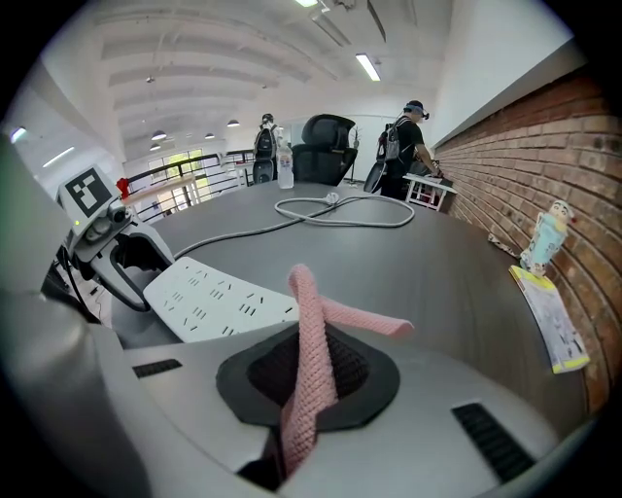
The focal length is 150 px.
the spot at pixel column 327, row 251 depth value (m) = 0.246
the spot at pixel column 379, row 162 behind the spot at pixel column 341, row 238 (depth) (m) = 1.341
Distance (the spot at pixel column 341, row 238, the spot at pixel column 379, row 162) (m) = 1.881
range delta the spot at pixel column 200, row 215 minus the spot at pixel column 240, row 306 (m) = 0.258
